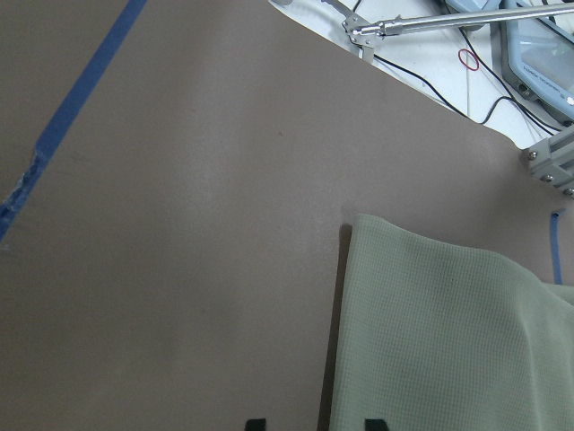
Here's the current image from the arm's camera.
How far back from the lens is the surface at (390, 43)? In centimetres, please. 58.0 centimetres
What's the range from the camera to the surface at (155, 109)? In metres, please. 0.256 metres
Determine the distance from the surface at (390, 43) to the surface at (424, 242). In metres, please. 0.379 metres
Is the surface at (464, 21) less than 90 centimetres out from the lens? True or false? true
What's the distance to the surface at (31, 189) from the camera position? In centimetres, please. 20.8 centimetres
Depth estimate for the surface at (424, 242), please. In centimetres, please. 30.9 centimetres
